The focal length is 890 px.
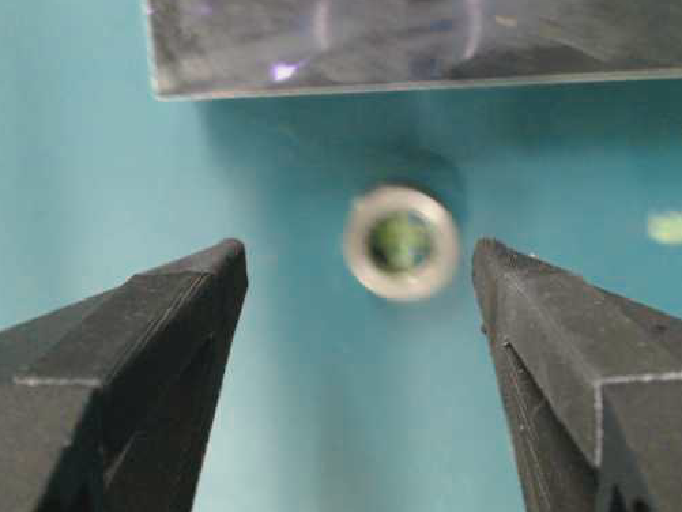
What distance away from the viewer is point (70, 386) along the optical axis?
0.283 feet

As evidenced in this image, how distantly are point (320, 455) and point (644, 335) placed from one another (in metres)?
0.134

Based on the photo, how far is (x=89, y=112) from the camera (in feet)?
0.663

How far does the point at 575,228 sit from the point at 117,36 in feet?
0.367

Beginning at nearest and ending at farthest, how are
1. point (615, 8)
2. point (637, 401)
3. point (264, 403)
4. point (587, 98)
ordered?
point (637, 401)
point (615, 8)
point (587, 98)
point (264, 403)

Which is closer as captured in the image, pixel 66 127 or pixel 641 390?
pixel 641 390

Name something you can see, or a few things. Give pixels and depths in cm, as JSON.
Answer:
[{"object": "small silver washer", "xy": [400, 241], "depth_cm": 20.5}, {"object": "metal plate", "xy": [474, 3], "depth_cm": 16.7}]

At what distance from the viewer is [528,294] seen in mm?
119

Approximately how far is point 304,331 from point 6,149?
3.19 inches

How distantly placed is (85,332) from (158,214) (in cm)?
10.7

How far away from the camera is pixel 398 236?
0.671 ft

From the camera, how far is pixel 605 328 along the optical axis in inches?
4.00

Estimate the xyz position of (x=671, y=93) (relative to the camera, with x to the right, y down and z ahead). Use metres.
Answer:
(0.073, -0.036, 0.194)

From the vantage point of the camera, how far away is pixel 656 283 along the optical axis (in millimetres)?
205

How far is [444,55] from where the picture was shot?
0.556 ft

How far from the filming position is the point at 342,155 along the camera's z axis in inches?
7.92

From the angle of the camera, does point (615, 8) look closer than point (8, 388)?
No

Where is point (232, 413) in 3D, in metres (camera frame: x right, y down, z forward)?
(-0.027, 0.039, 0.218)
